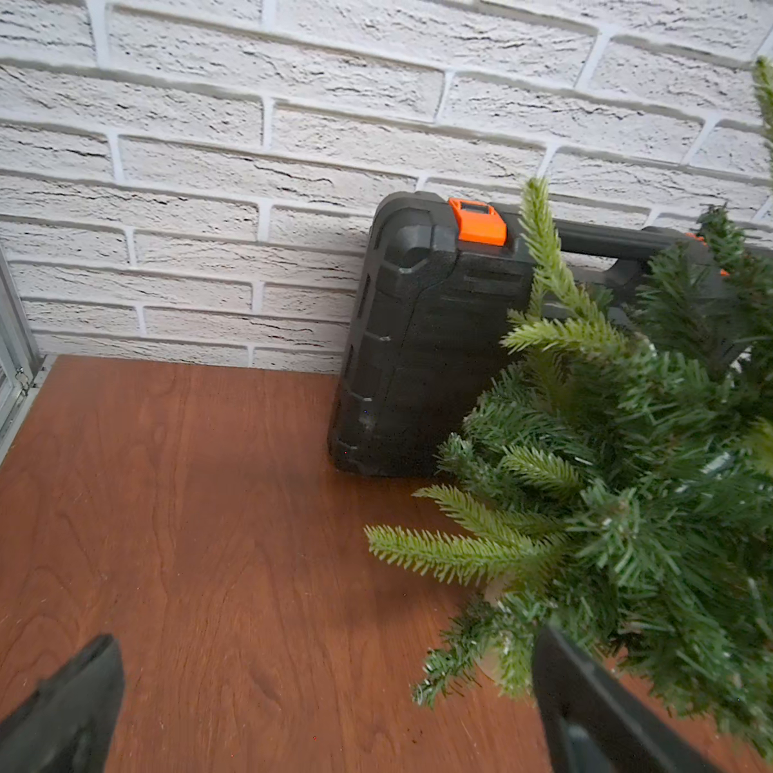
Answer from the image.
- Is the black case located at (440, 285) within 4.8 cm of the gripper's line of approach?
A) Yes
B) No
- B) No
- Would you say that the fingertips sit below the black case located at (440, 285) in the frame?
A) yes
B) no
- A) yes
